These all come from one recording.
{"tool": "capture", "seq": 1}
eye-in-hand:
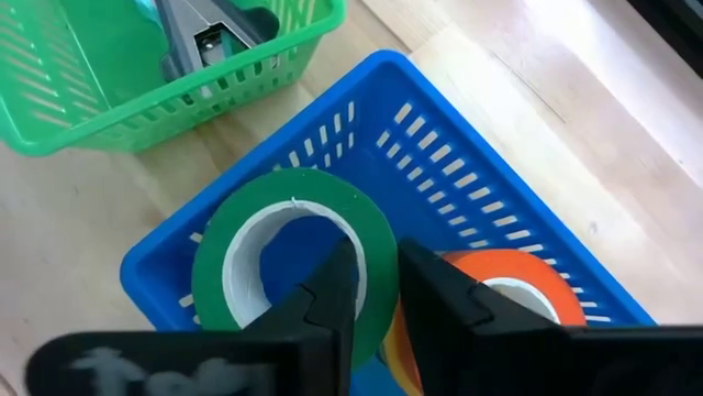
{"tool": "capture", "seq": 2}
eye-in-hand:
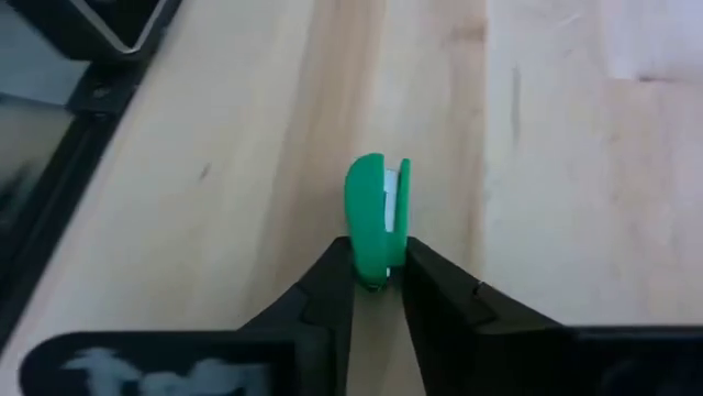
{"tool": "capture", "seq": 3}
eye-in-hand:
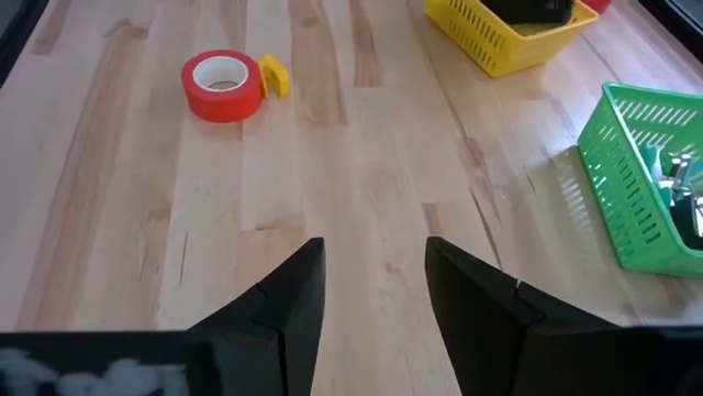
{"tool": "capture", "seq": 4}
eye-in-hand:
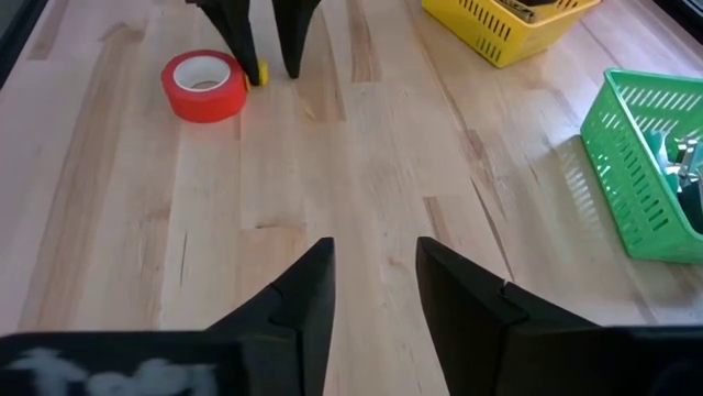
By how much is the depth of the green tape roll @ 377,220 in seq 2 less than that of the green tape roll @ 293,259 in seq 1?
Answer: 5.9cm
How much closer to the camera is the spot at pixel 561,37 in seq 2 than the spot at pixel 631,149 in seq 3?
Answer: 10.9cm
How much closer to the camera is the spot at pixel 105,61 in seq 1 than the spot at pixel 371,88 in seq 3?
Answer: 16.8cm
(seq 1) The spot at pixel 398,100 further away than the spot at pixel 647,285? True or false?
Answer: false
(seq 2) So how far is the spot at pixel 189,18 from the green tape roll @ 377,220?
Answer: 13.0cm
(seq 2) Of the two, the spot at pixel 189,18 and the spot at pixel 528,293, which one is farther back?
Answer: the spot at pixel 189,18
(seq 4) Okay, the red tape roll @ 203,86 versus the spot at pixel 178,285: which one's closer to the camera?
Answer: the spot at pixel 178,285
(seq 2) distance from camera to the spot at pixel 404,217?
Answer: 10.2cm
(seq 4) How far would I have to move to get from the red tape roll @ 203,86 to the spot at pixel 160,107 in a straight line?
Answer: 3.8cm
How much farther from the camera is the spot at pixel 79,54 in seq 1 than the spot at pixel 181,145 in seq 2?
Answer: 2.9cm
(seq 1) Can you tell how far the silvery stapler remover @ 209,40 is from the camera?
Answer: 14.3cm
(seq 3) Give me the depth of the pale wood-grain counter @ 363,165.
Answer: 28.3cm
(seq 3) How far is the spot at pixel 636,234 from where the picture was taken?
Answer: 24.4cm
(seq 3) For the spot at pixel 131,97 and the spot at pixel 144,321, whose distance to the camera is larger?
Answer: the spot at pixel 131,97
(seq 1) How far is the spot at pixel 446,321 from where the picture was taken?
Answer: 6.8cm
